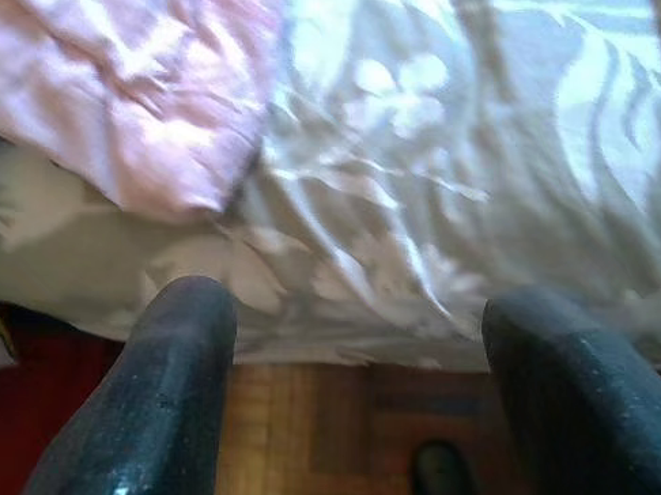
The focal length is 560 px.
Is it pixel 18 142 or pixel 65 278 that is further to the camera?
pixel 65 278

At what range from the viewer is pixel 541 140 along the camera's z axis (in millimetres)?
276

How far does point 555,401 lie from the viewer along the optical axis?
7.4 cm

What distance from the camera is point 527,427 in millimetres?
84

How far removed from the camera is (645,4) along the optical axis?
11.02 inches

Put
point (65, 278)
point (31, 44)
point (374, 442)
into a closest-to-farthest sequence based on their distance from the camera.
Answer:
point (31, 44), point (65, 278), point (374, 442)

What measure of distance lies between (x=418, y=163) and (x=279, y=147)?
7.1 cm

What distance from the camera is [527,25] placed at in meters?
0.284

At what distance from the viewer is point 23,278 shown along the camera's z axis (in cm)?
33.4

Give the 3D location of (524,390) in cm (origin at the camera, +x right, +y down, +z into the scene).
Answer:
(3.0, 2.3, 8.5)

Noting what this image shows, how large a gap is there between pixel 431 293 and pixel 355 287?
0.043m

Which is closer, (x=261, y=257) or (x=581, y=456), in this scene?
(x=581, y=456)

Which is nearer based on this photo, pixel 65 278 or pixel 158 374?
pixel 158 374

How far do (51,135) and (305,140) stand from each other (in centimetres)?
12.3

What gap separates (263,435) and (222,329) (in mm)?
668

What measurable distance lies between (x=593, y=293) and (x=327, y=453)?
0.486 metres

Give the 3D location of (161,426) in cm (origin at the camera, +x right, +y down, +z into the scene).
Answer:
(-1.9, 2.0, 5.9)

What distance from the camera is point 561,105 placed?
0.276 meters

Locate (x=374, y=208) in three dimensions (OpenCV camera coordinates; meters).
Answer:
(0.022, -0.020, 0.288)

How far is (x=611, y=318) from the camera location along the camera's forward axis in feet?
1.038

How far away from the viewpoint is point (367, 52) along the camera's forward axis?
286 mm

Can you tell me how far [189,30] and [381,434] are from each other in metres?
0.557

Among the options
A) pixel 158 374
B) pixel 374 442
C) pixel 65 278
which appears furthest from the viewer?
pixel 374 442
